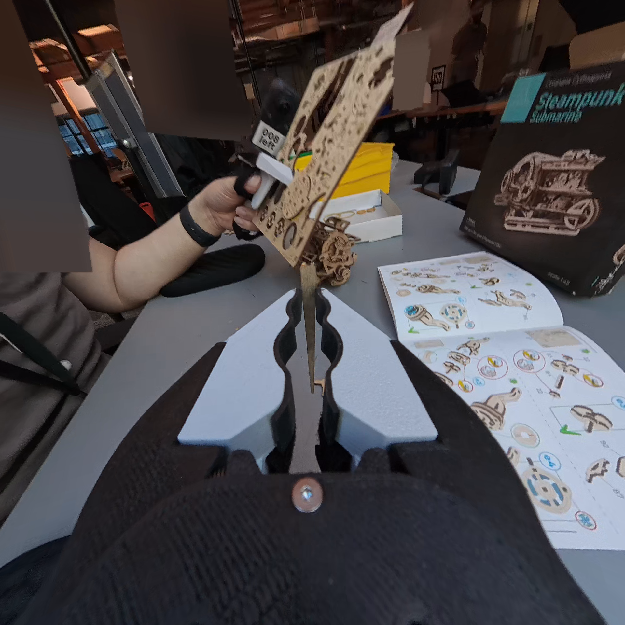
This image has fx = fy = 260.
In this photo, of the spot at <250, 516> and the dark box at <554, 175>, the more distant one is the dark box at <554, 175>.
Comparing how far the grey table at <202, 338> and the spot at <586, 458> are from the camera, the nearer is the spot at <586, 458>.
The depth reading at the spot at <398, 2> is four hundred ninety-one centimetres.
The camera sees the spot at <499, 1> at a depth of four hundred ninety-nine centimetres.
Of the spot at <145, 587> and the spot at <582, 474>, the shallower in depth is the spot at <145, 587>.
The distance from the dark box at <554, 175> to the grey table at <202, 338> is forty-two centimetres.
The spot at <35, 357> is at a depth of twenty-five centimetres.
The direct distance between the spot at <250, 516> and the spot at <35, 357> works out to thirty-three centimetres.
